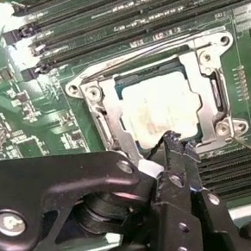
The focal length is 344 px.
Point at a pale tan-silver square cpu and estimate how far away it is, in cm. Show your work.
Position in the image: (159, 105)
Edge pixels: (122, 121), (200, 98)
Span in the image = sqrt((200 - 122)**2 + (121 - 98)**2) = 81 px
Real span ~ 4.9 cm
Depth = focal length * real span / span in the image = 344 * 4.9 / 81 = 20.8 cm
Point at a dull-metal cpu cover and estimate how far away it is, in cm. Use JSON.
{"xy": [205, 99], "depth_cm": 20.6}
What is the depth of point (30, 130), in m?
0.224
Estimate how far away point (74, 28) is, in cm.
18.9
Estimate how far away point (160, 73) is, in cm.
20.1
